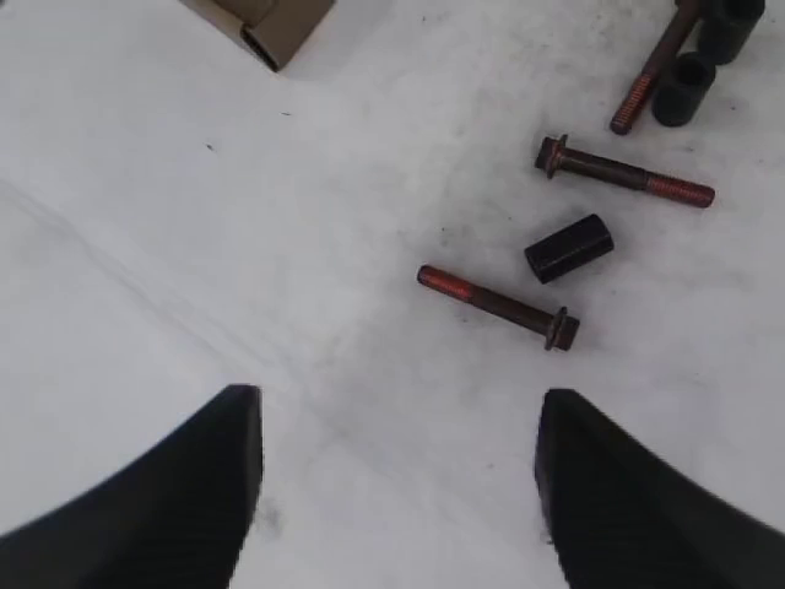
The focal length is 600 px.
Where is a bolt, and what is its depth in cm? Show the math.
Pixel: (497, 306)
Edges: (443, 270), (573, 337)
Size in the image = sqrt((573 - 443)^2 + (337 - 270)^2) = 146 px
Physical size ≈ 6.4 cm
Depth = focal length * physical size / size in the image = 600 * 6.4 / 146 = 26.3 cm
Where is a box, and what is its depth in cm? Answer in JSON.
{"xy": [264, 25], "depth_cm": 28.4}
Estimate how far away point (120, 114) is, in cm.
33.3
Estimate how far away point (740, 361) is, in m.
0.25
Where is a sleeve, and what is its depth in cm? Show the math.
Pixel: (570, 248)
Edges: (531, 268), (608, 229)
Size in the image = sqrt((608 - 531)^2 + (268 - 229)^2) = 86 px
Physical size ≈ 3.5 cm
Depth = focal length * physical size / size in the image = 600 * 3.5 / 86 = 24.4 cm
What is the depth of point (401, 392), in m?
0.28
